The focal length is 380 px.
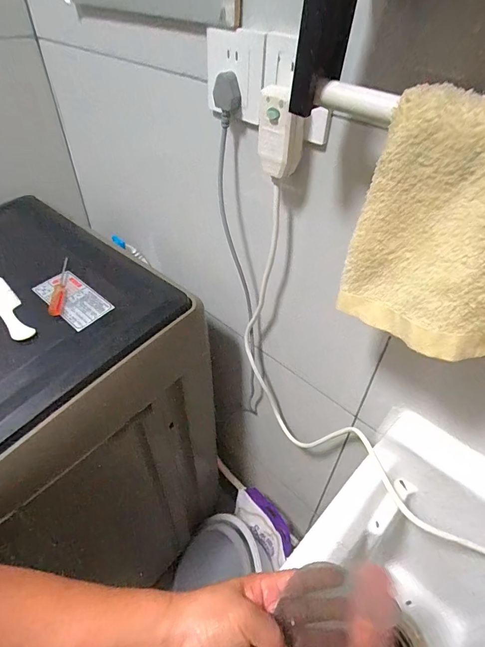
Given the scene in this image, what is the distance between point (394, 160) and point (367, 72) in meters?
0.136

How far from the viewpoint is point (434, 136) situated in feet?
0.820

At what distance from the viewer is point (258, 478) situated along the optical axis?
97.3 cm

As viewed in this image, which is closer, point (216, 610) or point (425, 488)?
point (216, 610)

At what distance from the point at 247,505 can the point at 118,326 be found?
0.682 m

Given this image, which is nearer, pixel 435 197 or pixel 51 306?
pixel 435 197

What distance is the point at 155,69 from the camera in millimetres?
536

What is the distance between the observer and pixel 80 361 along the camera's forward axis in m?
0.483

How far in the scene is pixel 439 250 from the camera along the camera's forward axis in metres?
0.276

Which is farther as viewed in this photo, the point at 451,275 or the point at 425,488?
the point at 425,488

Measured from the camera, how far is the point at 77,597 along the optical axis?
29.7 cm

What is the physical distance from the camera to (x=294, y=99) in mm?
310

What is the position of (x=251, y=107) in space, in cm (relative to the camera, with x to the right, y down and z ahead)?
(1.0, -25.3, 43.9)

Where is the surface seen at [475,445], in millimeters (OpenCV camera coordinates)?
(295, 155, 477)

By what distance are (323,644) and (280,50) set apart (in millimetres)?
557

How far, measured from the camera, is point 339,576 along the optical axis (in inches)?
13.86

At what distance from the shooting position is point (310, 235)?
493 mm

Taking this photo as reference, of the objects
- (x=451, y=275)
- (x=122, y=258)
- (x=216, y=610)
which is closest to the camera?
(x=451, y=275)

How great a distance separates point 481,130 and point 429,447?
0.381 metres

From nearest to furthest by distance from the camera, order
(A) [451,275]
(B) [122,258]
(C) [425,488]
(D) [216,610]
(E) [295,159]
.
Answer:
(A) [451,275], (D) [216,610], (E) [295,159], (C) [425,488], (B) [122,258]

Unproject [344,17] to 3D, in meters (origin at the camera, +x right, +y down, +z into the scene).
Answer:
(0.076, -0.228, 0.280)

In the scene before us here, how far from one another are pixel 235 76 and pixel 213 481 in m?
0.916

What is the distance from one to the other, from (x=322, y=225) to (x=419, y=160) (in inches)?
8.61
